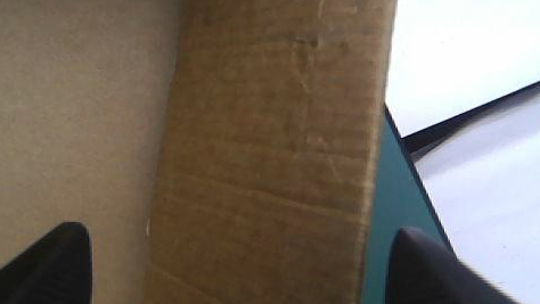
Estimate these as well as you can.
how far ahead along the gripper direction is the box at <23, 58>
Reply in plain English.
127mm.
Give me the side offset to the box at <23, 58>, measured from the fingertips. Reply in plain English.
Maybe 90mm to the left.
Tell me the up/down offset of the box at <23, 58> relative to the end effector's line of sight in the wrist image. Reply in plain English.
Nudge it 12mm up.
